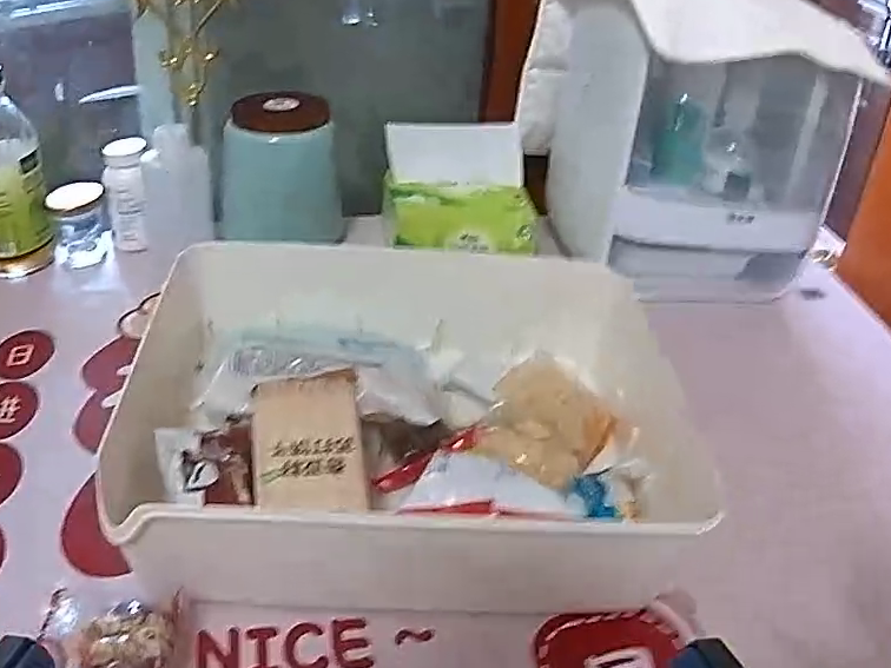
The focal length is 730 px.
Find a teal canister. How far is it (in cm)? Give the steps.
Location: (282, 172)
Edges: (220, 167), (335, 167)
Span in pixels = 335 - 220 = 115 px
True span ≈ 9.8 cm
Depth = focal length × true span / span in pixels = 730 × 9.8 / 115 = 62.2 cm
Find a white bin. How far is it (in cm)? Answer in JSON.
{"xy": [417, 555], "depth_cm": 33.5}
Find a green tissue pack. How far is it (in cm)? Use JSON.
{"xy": [459, 207], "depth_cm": 60.0}
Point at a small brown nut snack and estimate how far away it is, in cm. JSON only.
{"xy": [123, 640], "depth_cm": 32.8}
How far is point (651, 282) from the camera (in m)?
0.60
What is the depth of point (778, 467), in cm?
47.0
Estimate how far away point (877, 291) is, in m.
1.81
